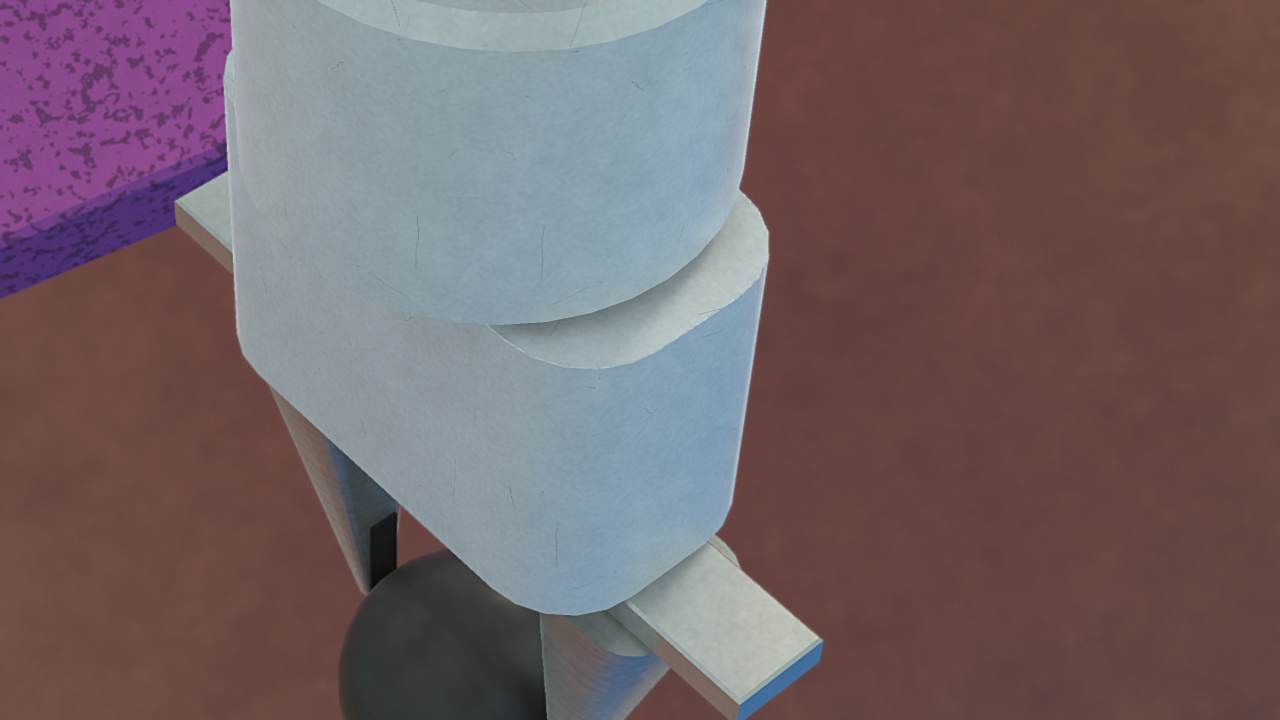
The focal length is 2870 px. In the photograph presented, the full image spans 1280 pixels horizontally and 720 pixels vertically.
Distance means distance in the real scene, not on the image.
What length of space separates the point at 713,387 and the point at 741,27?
0.055 metres

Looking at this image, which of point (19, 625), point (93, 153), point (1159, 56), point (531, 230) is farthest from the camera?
point (1159, 56)

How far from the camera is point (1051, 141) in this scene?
5.273ft

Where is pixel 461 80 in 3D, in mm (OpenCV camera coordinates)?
(-20, -32, 324)

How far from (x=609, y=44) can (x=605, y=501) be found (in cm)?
7.5

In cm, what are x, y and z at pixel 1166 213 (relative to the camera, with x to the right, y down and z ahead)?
(29.2, -8.1, 159.1)

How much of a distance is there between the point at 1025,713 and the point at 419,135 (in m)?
1.197

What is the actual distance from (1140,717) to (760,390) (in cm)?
26.6

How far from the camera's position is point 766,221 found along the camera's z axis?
1.590 m

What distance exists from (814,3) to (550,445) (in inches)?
51.02

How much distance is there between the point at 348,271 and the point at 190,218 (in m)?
0.092

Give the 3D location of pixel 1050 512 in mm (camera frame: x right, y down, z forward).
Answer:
(219, 81, 1528)

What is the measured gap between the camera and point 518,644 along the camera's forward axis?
450mm

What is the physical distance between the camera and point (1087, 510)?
1.528 metres

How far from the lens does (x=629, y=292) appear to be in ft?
1.174

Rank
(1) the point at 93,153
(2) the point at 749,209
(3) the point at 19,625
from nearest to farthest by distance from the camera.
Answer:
1. (2) the point at 749,209
2. (1) the point at 93,153
3. (3) the point at 19,625

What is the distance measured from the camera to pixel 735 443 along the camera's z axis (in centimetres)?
39.3

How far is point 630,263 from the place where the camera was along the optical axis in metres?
0.354

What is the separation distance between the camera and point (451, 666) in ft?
1.467

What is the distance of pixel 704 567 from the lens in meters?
0.400

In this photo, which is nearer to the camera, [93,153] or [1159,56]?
[93,153]

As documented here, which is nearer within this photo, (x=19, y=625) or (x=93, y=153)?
(x=93, y=153)

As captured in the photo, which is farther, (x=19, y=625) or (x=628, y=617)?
(x=19, y=625)
